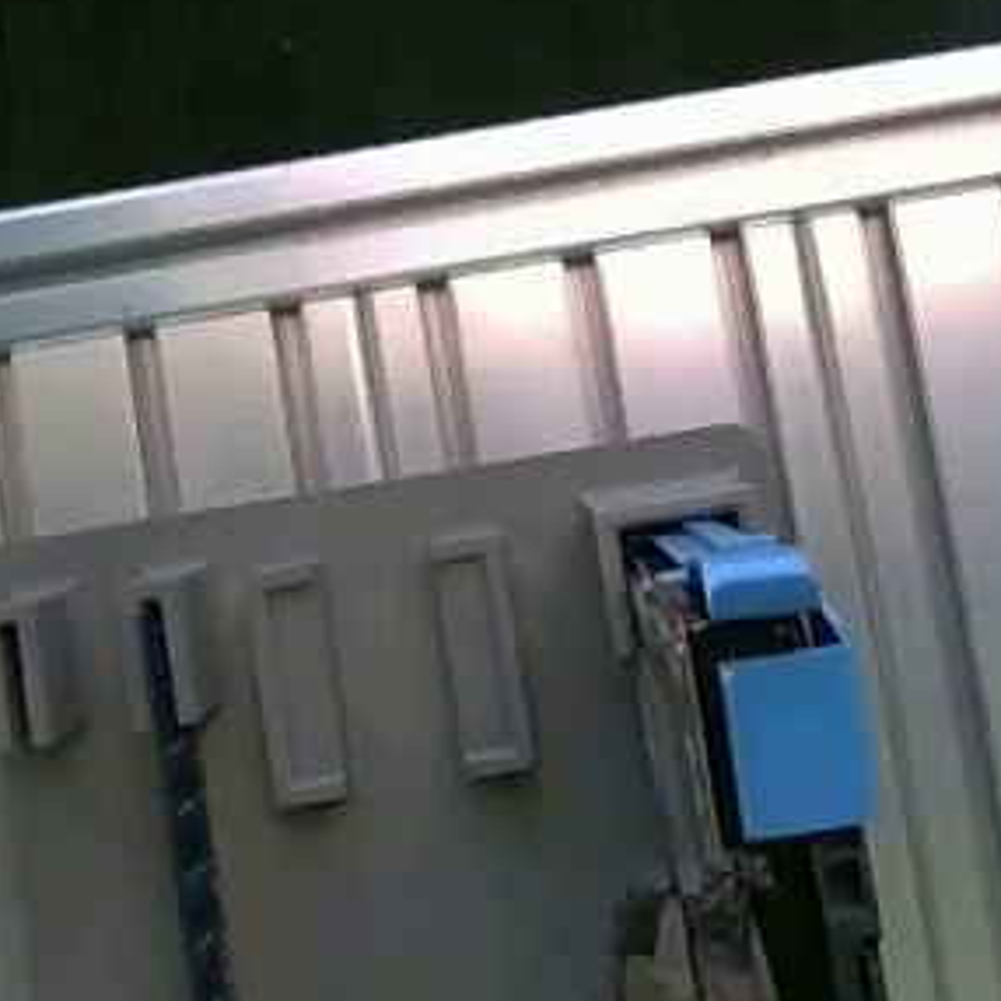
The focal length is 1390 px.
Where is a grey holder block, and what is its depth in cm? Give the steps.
Pixel: (477, 624)
Edges: (464, 532), (498, 774)
Apparent size = sqrt((498 - 464)^2 + (774 - 532)^2) = 244 px
True size ≈ 6.0 cm
Depth = focal length * true size / apparent size = 1390 * 6.0 / 244 = 34.2 cm
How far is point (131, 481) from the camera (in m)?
0.363
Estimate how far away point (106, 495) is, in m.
0.363
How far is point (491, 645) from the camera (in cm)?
34.6
